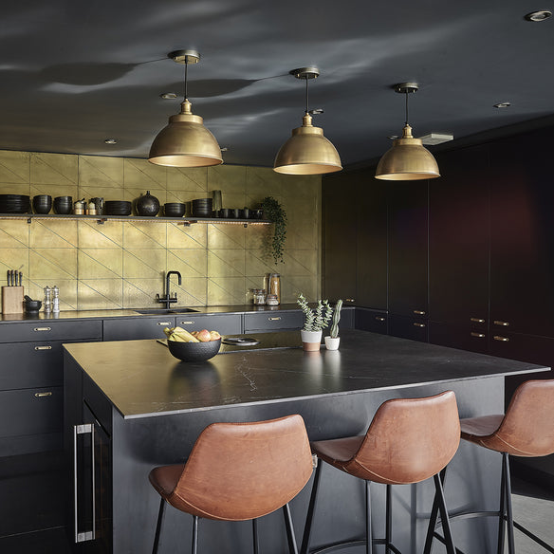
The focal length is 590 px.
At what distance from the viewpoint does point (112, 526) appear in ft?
7.00

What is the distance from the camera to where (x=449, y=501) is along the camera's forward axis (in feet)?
8.92

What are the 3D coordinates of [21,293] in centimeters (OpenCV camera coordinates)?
(-217, 14, 499)

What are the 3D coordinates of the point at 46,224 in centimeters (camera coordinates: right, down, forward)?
(-206, -47, 523)

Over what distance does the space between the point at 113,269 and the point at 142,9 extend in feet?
11.6

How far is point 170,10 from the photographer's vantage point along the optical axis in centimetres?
225

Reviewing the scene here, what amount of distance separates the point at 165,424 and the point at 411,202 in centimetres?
347

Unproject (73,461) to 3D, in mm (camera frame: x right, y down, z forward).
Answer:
(-958, 869, 2768)

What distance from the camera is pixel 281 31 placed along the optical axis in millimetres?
2473

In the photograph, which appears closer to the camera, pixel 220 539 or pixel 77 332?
pixel 220 539

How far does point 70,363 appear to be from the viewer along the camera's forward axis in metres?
3.20

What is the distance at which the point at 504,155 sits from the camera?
166 inches

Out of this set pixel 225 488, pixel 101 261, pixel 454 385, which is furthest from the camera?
pixel 101 261

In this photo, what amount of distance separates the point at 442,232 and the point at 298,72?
7.40 feet

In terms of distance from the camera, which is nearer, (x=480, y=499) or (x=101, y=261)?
(x=480, y=499)

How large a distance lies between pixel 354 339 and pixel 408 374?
45.2 inches

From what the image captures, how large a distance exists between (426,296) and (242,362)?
252 centimetres

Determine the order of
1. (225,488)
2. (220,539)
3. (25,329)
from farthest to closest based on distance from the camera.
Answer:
(25,329) > (220,539) > (225,488)

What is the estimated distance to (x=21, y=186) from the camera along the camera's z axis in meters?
5.13

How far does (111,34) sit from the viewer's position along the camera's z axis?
2.49m

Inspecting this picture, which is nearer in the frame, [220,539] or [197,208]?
[220,539]

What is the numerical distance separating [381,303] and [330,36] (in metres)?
3.30

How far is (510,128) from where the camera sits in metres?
4.16
